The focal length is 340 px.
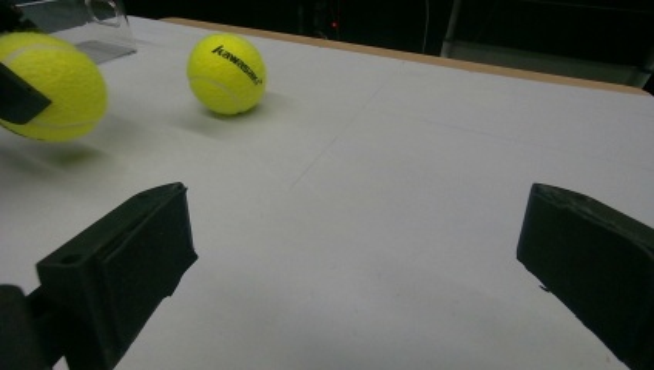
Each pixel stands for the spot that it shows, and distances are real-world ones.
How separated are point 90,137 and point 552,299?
13.07 inches

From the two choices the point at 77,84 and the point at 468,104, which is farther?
the point at 468,104

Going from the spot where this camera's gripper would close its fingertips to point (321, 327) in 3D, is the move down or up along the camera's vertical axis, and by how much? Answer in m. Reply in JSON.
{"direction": "down", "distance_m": 0.057}

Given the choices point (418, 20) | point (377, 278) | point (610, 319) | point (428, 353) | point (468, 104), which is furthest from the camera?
point (418, 20)

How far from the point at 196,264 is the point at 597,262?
0.16 meters

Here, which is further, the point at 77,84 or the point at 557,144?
the point at 557,144

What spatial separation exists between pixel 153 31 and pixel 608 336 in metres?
0.61

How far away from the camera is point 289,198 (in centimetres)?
21.5

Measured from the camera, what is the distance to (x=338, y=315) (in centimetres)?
15.3

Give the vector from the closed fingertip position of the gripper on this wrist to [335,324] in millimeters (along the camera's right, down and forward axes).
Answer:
(-5, 56, 37)

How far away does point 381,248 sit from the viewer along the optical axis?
0.18 m

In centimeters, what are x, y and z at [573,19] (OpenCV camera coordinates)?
(92.3, -62.0, 124.6)

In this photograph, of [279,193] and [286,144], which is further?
[286,144]

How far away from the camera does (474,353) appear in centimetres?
14.0

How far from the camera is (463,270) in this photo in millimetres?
174

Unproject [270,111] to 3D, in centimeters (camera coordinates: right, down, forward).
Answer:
(-5.1, -6.7, 30.8)

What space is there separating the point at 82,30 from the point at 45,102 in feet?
0.82

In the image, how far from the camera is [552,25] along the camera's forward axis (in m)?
1.28

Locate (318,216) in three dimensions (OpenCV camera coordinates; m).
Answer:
(-0.005, 0.019, 0.202)

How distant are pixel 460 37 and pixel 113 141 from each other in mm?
1532

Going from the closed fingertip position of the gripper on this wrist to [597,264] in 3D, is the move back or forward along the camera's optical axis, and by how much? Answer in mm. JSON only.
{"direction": "back", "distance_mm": 42}

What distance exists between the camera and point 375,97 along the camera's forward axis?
333 mm

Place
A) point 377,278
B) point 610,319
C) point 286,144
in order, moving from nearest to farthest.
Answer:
point 610,319
point 377,278
point 286,144

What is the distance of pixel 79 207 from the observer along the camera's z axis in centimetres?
20.5

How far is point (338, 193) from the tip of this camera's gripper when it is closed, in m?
0.11

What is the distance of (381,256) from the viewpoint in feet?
0.59

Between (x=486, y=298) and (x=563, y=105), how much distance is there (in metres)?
0.27
